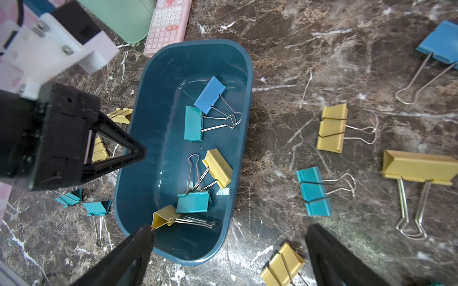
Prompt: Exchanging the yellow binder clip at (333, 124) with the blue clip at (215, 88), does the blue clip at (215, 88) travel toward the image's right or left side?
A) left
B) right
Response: B)

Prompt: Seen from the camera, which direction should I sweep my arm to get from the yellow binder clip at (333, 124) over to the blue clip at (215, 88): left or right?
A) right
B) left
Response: B)

